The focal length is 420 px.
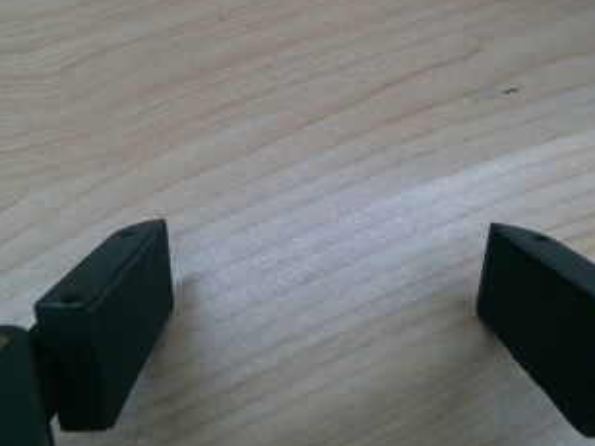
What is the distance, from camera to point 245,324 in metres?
0.102

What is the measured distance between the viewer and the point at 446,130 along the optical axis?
0.435ft

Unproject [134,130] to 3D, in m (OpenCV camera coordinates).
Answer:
(-0.051, -0.029, 0.130)

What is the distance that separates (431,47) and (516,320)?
0.351 ft

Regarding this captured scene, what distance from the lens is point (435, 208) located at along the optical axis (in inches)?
4.70

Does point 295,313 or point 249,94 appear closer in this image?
point 295,313

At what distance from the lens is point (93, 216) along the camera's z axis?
115 millimetres

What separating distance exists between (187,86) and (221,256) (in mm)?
64

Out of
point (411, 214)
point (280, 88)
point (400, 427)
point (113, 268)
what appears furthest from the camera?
point (280, 88)

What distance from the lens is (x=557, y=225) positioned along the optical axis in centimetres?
11.8

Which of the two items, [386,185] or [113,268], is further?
[386,185]

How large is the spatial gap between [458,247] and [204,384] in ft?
0.241

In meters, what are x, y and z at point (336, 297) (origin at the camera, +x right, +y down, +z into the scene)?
(0.010, 0.019, 0.106)

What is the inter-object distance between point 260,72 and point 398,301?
8.8 centimetres

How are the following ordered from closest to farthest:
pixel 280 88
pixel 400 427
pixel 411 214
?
1. pixel 400 427
2. pixel 411 214
3. pixel 280 88

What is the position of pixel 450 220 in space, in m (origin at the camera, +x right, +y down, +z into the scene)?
(0.042, -0.001, 0.118)

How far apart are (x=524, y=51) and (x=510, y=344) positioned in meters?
0.112

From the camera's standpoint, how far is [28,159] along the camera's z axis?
12.3cm

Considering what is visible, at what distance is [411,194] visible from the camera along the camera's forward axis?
121 mm

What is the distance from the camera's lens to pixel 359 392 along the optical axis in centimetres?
9.6

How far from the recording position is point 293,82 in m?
0.141

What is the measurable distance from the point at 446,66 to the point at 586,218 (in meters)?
0.066

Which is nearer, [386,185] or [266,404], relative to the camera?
[266,404]
